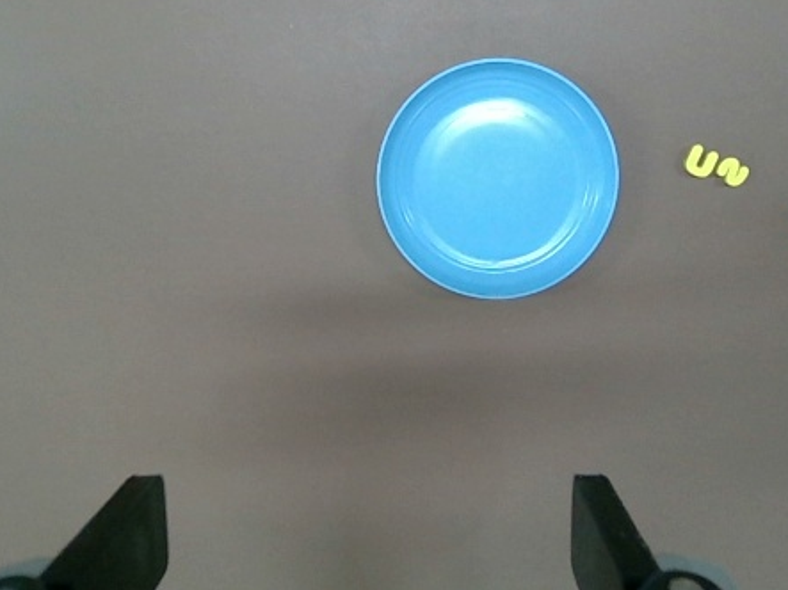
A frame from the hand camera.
Hey, how wide's the blue plate in m? Return JSON. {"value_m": 0.195}
